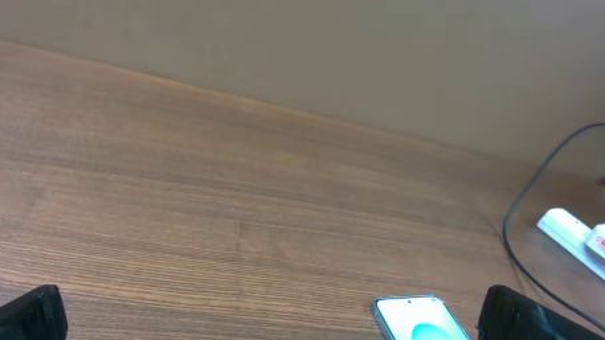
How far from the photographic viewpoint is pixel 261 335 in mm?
294

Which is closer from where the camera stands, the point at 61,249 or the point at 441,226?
the point at 61,249

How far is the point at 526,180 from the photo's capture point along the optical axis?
71.5 cm

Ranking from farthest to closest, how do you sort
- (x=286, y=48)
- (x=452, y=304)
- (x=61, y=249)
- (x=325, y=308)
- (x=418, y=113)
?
(x=418, y=113), (x=286, y=48), (x=452, y=304), (x=325, y=308), (x=61, y=249)

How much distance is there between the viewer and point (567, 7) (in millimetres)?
636

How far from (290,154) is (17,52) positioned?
0.361 meters

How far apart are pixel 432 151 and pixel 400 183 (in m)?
0.159

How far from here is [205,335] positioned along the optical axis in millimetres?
279

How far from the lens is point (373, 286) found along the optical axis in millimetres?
374

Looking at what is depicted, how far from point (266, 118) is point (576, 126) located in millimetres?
557

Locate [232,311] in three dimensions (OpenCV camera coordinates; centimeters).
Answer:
(-5.0, 9.9, 30.2)

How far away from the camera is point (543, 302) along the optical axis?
17.34 inches

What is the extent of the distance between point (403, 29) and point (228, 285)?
45.1 cm

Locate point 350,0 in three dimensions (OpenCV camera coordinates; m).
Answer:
(0.063, -0.227, 0.572)

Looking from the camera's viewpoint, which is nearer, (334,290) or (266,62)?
(334,290)

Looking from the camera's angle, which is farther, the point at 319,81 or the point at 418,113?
the point at 418,113

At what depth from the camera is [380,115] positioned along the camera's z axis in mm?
683

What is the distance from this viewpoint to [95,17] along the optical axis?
0.524 metres

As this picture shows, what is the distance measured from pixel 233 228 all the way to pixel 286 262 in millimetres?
56

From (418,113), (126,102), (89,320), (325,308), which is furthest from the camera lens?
(418,113)

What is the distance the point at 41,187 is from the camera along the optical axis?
33.6cm

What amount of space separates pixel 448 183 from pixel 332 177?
0.625 feet

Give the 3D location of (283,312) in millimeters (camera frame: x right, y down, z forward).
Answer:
(-14, 104, 317)
